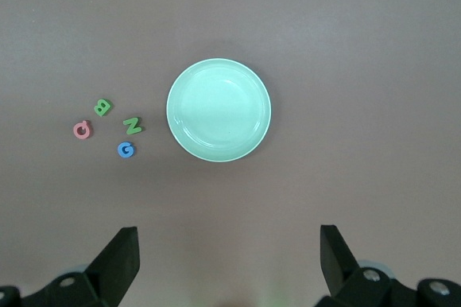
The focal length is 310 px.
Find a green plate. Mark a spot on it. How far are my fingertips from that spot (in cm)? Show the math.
Where the fingertips would meet: at (229, 231), depth ≈ 16.4 cm
Green plate: at (218, 103), depth ≈ 60.2 cm
Ahead = object depth - fingertip depth = 60.2 - 16.4 = 43.8 cm
Right of the fingertips ≈ -4.9 cm
Down from the fingertips ≈ -8.9 cm
Straight-line distance = sqrt(ahead^2 + right^2 + down^2) = sqrt(43.8^2 + (-4.9)^2 + (-8.9)^2) = 45.0 cm
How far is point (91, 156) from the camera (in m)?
0.624
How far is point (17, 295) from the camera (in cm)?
10.1
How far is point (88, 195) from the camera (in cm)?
63.7
